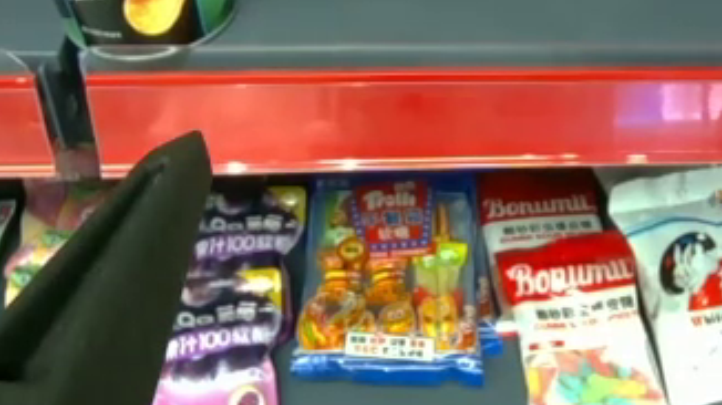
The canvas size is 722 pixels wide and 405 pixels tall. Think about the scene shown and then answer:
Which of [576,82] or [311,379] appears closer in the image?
[576,82]

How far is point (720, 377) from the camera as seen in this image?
1.970 ft

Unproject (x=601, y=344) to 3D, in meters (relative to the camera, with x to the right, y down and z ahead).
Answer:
(0.209, 0.124, 0.610)

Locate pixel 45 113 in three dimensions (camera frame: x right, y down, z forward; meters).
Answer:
(-0.118, -0.033, 0.287)

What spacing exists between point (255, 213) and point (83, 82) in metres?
0.435

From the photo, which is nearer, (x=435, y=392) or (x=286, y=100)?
(x=286, y=100)

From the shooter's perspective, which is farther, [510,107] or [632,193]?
[632,193]

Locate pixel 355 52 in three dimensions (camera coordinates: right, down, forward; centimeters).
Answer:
(-0.1, -5.7, 27.6)

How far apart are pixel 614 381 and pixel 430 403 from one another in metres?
0.159

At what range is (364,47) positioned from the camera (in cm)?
27.6

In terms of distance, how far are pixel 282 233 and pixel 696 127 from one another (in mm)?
475

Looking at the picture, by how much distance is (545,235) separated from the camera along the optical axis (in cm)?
67.3

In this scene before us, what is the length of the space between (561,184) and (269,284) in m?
0.308

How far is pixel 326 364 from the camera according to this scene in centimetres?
61.0

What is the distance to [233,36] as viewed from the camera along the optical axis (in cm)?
28.3

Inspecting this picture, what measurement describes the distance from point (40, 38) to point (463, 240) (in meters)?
0.453

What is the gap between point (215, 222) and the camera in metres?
0.715

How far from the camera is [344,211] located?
69.0cm

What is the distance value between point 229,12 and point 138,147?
0.063m

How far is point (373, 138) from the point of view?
28.2 centimetres

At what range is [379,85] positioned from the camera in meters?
0.272
